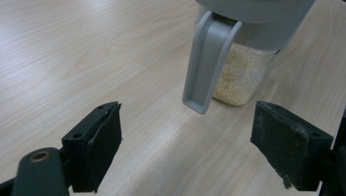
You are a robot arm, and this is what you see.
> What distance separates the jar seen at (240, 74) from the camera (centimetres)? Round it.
Its depth is about 14 cm.
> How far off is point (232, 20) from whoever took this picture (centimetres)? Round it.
Point (232, 20) sits about 10 cm away.
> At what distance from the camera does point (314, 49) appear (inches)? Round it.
Roughly 10 in from the viewpoint.
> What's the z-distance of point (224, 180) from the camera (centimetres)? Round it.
Depth: 13 cm.
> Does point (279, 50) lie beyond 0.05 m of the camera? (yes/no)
yes
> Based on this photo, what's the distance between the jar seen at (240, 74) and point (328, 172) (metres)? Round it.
roughly 0.10 m
